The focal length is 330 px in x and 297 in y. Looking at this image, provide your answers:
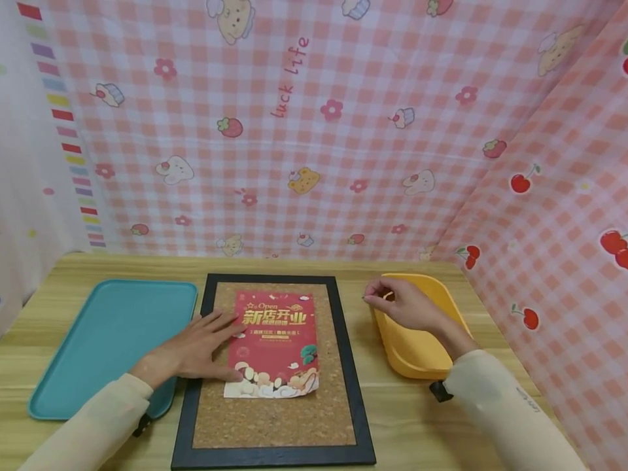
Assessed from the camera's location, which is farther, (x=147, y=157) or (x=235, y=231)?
(x=235, y=231)

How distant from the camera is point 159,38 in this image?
1.501 ft

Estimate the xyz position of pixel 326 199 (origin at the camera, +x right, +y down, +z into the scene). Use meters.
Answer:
(0.027, -0.088, 0.721)

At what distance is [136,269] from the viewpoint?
2.378ft

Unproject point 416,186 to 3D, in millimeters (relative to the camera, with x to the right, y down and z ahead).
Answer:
(220, -119, 732)

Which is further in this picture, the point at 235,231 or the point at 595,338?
the point at 235,231

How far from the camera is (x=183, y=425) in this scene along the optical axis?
492mm

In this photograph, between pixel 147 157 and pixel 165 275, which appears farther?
pixel 165 275

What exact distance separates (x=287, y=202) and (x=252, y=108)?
0.771 ft

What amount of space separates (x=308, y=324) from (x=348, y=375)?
0.131 metres

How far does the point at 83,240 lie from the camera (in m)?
0.732

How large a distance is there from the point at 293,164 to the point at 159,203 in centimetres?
30.1

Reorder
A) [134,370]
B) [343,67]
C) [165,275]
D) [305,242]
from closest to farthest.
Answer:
[134,370] → [343,67] → [165,275] → [305,242]

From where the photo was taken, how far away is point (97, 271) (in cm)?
70.6

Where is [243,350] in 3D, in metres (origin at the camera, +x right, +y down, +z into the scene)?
(-0.133, 0.240, 0.606)

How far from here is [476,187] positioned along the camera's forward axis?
725 mm

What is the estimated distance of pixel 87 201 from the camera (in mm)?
665

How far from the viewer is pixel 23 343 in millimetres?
560

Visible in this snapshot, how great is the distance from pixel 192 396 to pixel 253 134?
52.1 centimetres

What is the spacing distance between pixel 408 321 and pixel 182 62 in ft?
1.864

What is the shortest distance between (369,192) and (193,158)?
37.2cm

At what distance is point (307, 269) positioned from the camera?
792mm

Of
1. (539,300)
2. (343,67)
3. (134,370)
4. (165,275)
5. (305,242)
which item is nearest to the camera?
(134,370)
